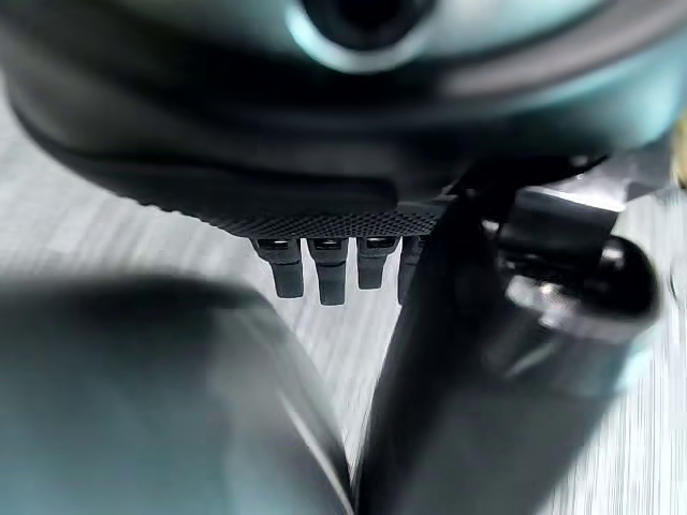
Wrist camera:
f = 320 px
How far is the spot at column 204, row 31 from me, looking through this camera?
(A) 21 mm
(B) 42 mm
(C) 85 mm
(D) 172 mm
B
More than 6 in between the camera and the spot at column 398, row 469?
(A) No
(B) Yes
A
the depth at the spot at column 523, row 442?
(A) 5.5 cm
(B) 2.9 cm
A
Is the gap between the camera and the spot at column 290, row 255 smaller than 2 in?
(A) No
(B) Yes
A
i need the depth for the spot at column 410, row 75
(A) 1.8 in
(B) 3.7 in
A
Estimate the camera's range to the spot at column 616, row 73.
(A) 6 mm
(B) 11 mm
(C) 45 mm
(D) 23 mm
C
